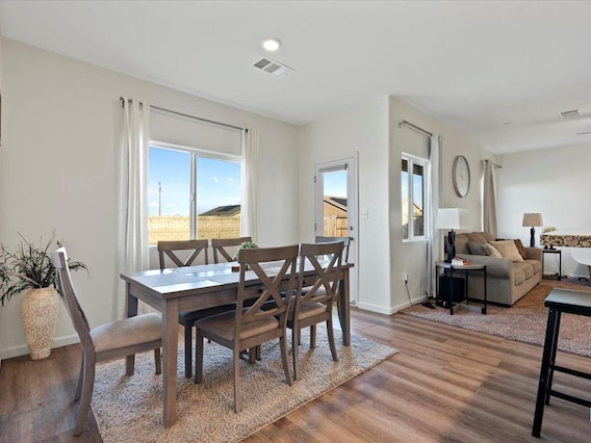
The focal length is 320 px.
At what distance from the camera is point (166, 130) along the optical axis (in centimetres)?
372

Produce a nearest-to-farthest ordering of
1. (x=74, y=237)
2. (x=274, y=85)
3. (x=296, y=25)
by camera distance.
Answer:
(x=296, y=25), (x=74, y=237), (x=274, y=85)

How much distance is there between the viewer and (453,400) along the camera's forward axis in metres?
1.99

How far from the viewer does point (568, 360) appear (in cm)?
250

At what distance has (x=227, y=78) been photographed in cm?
352

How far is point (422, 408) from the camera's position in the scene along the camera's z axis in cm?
192

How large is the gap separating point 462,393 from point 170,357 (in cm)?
186

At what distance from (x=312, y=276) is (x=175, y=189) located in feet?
7.12

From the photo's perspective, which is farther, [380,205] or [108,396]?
[380,205]

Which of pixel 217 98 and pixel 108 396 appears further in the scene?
pixel 217 98

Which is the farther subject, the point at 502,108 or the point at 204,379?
the point at 502,108

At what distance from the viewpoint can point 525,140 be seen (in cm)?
604

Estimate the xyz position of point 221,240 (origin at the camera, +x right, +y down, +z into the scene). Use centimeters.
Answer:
(-78, 20, 343)

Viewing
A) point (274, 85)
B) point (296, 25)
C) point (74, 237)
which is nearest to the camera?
point (296, 25)

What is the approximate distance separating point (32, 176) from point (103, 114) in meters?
0.86

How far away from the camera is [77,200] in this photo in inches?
122

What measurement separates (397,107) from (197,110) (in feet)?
8.32

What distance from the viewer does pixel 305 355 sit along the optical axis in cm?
270

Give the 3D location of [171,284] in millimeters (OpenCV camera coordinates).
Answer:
(-785, 400, 2059)

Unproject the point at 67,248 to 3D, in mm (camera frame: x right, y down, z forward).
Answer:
(-2111, 246, 3048)

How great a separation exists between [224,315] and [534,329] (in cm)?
319

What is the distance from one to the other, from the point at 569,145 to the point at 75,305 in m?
8.40

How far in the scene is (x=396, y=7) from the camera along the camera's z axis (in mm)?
2321
